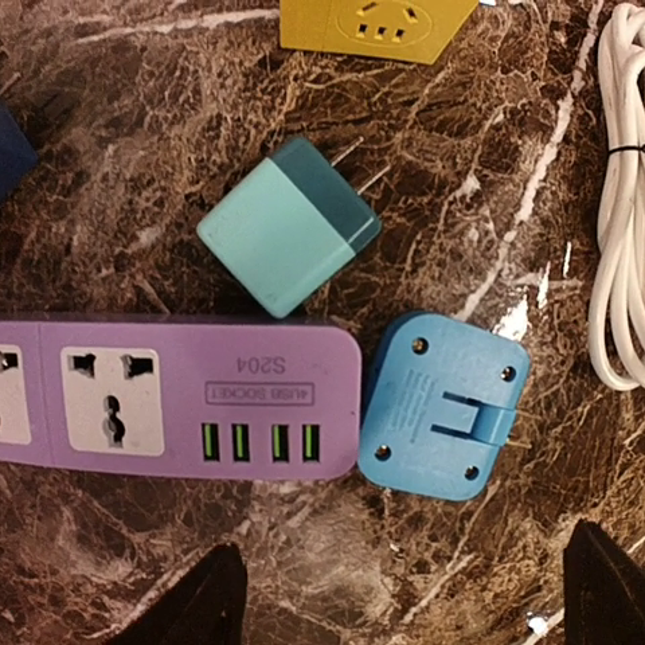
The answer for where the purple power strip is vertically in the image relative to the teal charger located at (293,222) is down.
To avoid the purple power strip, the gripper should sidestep right.
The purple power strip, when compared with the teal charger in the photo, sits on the left.
